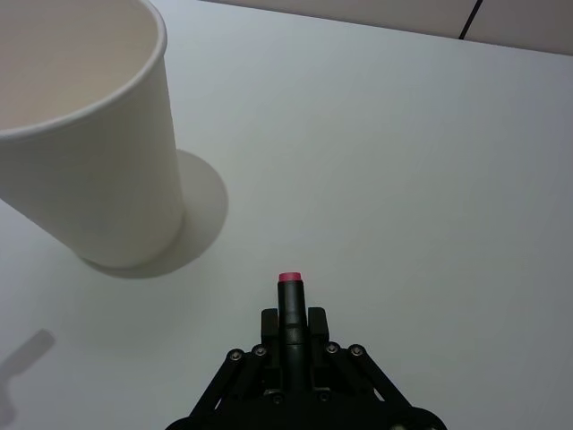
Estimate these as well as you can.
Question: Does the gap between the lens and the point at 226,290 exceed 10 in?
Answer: no

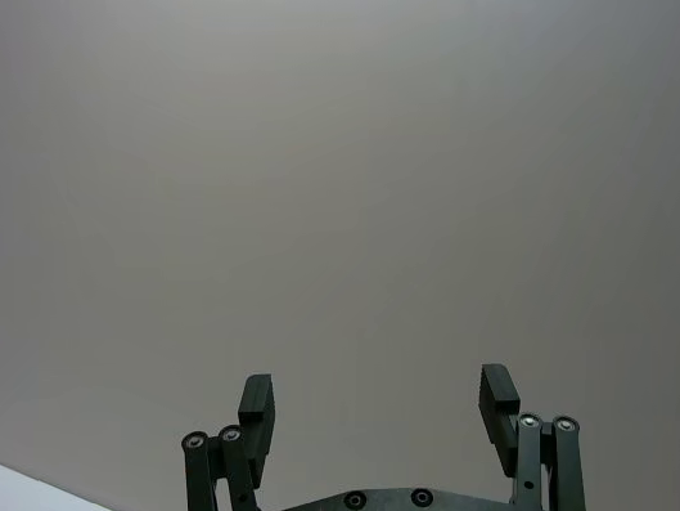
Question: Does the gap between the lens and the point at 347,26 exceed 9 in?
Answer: yes

